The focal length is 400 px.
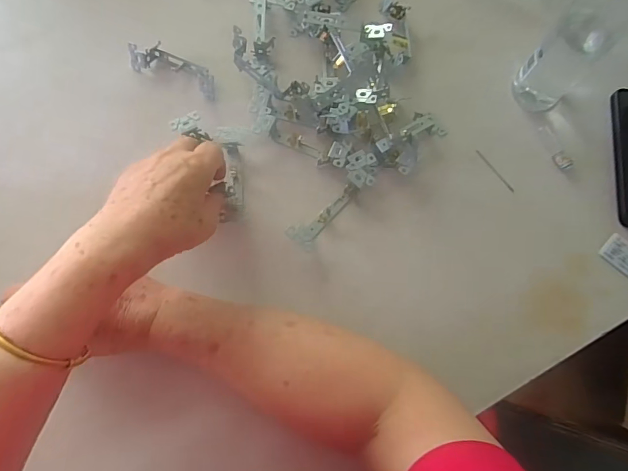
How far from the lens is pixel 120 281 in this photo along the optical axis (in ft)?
0.915

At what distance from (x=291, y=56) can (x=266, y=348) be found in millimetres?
344

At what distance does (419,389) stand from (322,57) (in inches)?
14.79

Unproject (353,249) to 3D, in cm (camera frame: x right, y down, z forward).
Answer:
(4.2, 1.5, 41.8)

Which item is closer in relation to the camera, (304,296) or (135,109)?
(304,296)

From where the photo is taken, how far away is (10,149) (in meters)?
0.456

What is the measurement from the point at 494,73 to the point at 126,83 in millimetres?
429

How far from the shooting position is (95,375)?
0.391m

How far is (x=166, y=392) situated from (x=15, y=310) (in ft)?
0.607

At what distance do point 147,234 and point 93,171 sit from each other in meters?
0.221

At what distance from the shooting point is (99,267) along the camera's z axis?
269mm

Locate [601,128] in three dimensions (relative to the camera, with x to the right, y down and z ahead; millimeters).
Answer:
(328, -121, 449)

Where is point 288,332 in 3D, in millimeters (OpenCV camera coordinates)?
(-21, 83, 342)

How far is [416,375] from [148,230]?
23.0 centimetres

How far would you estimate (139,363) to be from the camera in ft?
1.310

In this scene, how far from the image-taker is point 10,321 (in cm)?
25.2

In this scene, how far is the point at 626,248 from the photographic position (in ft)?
1.362

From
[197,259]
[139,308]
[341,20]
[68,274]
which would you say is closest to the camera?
[68,274]

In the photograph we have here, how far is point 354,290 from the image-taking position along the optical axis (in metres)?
0.412

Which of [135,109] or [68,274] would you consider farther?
[135,109]

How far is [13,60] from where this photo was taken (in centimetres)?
48.1

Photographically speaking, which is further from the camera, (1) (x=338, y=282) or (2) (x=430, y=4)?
(2) (x=430, y=4)

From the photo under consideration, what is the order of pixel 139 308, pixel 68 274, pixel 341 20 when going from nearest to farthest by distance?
pixel 68 274 < pixel 139 308 < pixel 341 20
